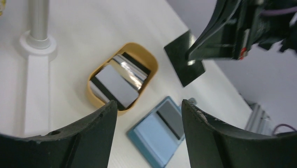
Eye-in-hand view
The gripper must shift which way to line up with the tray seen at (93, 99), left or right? Looks like left.
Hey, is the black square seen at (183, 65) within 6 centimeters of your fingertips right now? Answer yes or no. no
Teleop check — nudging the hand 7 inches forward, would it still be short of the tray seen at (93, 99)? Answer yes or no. no
